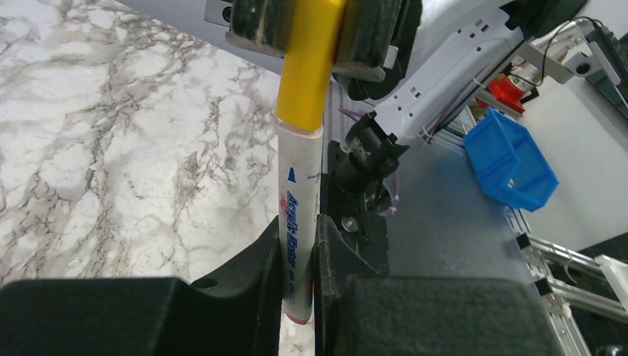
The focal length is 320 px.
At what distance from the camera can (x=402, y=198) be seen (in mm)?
636

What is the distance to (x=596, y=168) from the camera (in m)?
2.042

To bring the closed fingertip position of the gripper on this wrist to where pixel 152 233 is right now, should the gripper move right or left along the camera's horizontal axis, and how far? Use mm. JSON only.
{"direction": "left", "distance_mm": 186}

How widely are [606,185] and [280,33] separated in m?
2.621

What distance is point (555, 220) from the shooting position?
7.064 ft

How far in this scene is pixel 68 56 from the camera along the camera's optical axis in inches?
18.51

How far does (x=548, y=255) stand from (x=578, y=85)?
2.220 meters

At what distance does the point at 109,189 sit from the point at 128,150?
6.6cm

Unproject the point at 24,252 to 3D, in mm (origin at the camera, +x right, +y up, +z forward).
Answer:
(-284, -68, 308)

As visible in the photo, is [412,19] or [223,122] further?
[223,122]

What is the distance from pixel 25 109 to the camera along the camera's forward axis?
393mm

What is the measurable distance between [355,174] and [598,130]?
242.9 cm

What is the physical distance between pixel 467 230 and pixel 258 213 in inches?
18.21

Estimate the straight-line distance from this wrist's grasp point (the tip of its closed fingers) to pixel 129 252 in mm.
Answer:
290

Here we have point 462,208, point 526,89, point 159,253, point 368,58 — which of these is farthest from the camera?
point 526,89

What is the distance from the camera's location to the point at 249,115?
0.578 metres

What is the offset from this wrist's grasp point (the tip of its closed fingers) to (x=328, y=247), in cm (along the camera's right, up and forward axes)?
(1.1, -0.2, -4.8)

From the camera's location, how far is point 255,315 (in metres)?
0.061

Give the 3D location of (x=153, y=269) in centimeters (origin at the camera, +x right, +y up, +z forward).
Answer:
(-18.1, -9.7, 35.3)

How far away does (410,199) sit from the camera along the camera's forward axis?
649 mm

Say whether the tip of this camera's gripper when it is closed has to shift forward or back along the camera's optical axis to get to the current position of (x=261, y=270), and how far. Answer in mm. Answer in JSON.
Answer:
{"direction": "back", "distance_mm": 66}

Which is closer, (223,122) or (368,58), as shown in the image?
(368,58)

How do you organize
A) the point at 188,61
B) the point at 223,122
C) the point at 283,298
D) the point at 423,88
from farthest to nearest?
the point at 188,61
the point at 223,122
the point at 423,88
the point at 283,298

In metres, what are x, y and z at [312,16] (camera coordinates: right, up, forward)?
(-0.001, 0.035, 0.068)

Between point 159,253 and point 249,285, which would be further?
point 159,253

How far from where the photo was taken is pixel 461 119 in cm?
104.7

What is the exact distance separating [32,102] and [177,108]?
6.88 inches
